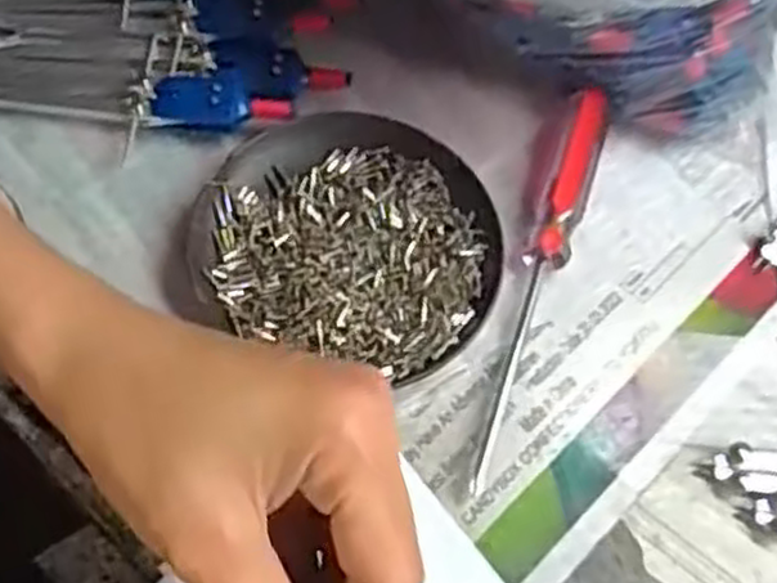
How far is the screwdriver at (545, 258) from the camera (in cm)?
38.0
